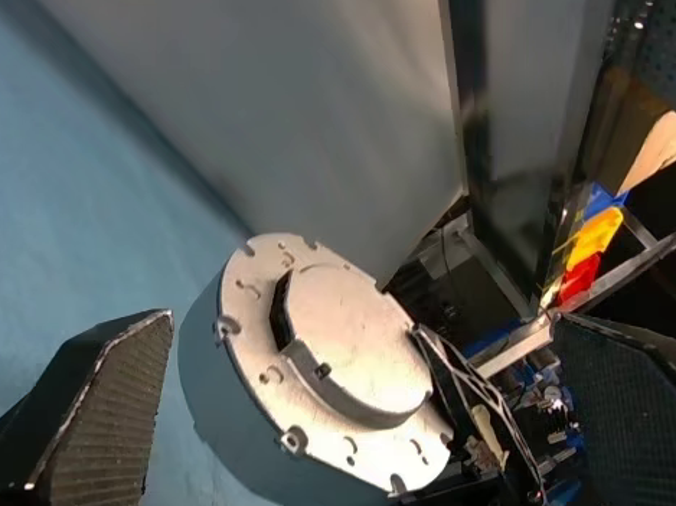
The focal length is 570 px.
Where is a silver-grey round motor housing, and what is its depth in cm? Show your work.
Pixel: (304, 372)
Endpoints: (209, 283), (416, 490)
Span in the image = sqrt((416 - 209)**2 + (490 - 283)**2) = 293 px
Actual span ~ 7.3 cm
Distance = focal length * actual span / span in the image = 570 * 7.3 / 293 = 14.2 cm
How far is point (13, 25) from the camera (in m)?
0.442
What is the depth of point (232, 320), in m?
0.134
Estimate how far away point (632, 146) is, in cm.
78.6
